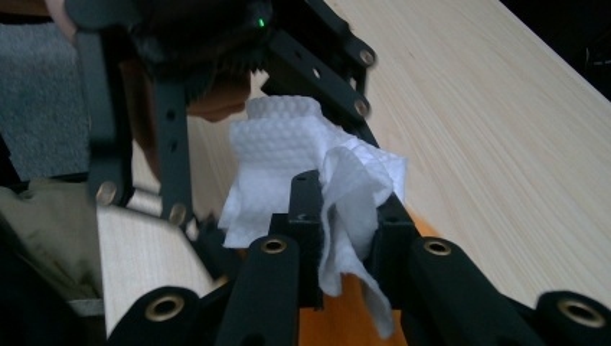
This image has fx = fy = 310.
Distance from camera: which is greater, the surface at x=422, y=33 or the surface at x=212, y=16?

The surface at x=422, y=33 is further away.

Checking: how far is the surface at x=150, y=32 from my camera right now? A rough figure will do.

That's 10 cm.

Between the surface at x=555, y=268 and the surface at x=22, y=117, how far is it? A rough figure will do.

About 135 cm, straight-line.

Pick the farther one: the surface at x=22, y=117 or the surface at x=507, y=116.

Probably the surface at x=22, y=117.

